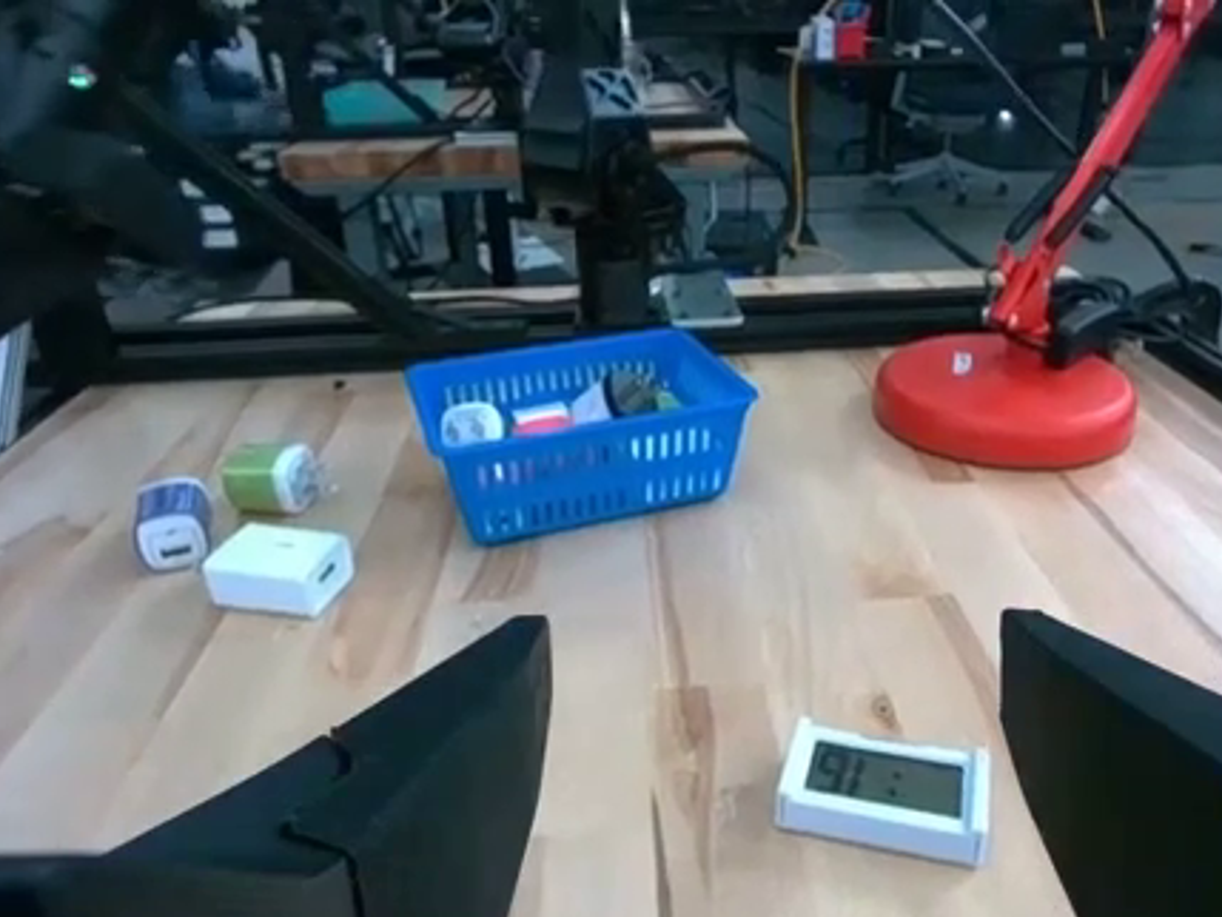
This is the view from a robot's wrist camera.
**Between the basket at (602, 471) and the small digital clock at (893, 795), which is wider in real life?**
the basket

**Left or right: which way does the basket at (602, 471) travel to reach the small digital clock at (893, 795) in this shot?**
right

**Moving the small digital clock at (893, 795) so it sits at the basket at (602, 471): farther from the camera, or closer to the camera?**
farther

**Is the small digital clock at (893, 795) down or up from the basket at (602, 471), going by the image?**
down

